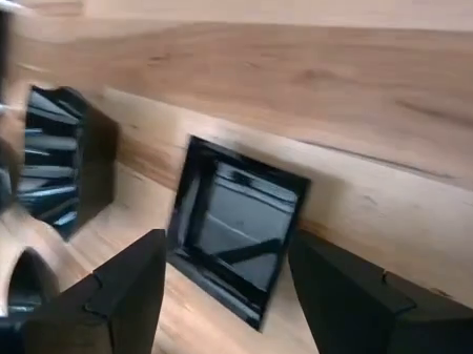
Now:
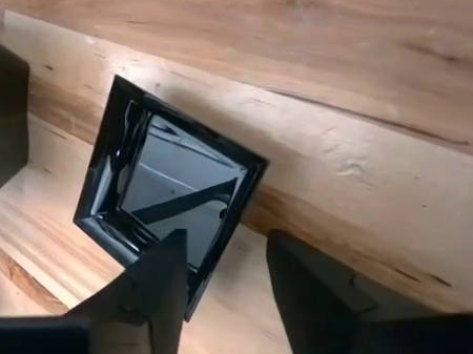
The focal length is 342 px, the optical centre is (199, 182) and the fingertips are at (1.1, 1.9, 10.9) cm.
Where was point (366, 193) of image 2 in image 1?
[379, 220]
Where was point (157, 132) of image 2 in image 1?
[223, 182]
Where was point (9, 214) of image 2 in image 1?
[96, 242]
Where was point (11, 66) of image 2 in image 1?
[108, 128]
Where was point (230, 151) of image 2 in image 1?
[281, 179]
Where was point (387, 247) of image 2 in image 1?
[397, 265]
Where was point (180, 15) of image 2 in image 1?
[231, 87]
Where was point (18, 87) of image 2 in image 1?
[110, 142]
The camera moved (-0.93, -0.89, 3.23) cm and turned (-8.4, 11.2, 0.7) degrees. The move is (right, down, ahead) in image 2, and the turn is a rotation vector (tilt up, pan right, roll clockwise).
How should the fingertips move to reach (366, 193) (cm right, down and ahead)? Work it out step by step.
In image 1: (379, 220)
Lens distortion: small
Corrected for the turn = (379, 220) rotated by (8.4, -11.2, -0.7) degrees = (300, 167)
Disparity in x = 300 - 366 = -66 px
Pixels from centre = 300 - 199 = 101 px
Depth = (focal length * move right - pixels from centre * move ahead) / disparity = (342 * (-0.93) - 101 * 3.23) / (-66) = (-318.06 - 326.23) / (-66) = -644.29 / (-66) = 9.8 cm
Right of the camera = (x - centre x) * depth / focal length = (366 - 199) * 9.8 / 342 = 4.8 cm
Down from the camera = (y - centre y) * depth / focal length = (193 - 182) * 9.8 / 342 = 0.3 cm
Offset = (right, down, depth) - fingertips = (4.8, 0.3, 9.8) - (1.1, 1.9, 10.9) = (3.7, -1.6, -1.1) cm
If I closed now, would that point be between the fingertips? no
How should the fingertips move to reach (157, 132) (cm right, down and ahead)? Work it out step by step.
In image 1: (223, 182)
Lens distortion: small
Corrected for the turn = (223, 182) rotated by (8.4, -11.2, -0.7) degrees = (155, 131)
Disparity in x = 155 - 157 = -2 px, too small to triangulate
Depth ≈ 11.9 cm
Right of the camera = (x - centre x) * depth / focal length = (157 - 199) * 11.9 / 342 = -1.5 cm
Down from the camera = (y - centre y) * depth / focal length = (132 - 182) * 11.9 / 342 = -1.7 cm
Offset = (right, down, depth) - fingertips = (-1.5, -1.7, 11.9) - (1.1, 1.9, 10.9) = (-2.6, -3.6, 1.0) cm
If I closed now, would that point be between the fingertips? no
